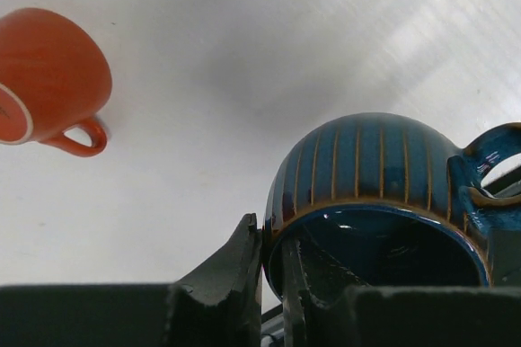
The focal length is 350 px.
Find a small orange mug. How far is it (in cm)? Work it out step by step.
Pixel: (48, 70)
Endpoints: (50, 11), (50, 145)
Apparent size = 145 - 11 = 134 px
Real size ~ 6.9 cm
Distance from the camera = focal length * real size / apparent size = 350 * 6.9 / 134 = 18.0 cm
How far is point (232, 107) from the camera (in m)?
0.209
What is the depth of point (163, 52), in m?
0.191
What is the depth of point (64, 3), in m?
0.178
